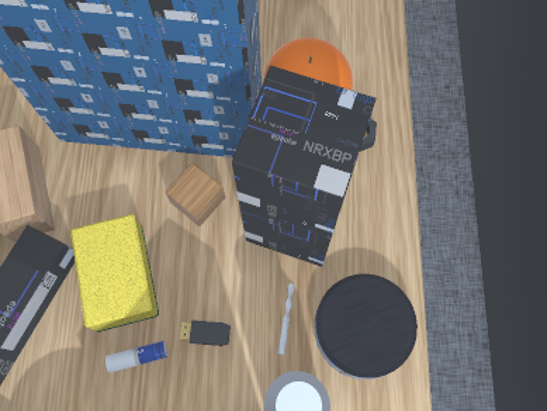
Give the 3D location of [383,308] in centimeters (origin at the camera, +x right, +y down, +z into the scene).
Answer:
(9.2, 8.6, 55.5)

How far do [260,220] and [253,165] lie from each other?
11.7 cm

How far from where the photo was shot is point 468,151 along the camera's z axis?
5.085 ft

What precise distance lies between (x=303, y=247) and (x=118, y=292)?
158 mm

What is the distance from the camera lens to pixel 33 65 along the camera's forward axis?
486 mm

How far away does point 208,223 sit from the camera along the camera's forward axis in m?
0.61

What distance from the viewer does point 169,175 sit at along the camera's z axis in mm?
627

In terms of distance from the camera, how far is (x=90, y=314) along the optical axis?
1.804 ft

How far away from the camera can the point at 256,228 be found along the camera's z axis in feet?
1.80

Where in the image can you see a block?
(14,182)

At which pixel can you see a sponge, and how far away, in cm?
(114, 273), 55.9 cm

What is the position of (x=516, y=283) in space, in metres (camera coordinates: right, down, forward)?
(0.462, 0.148, 1.252)

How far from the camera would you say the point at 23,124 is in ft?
2.11

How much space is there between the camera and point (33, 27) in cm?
43.3
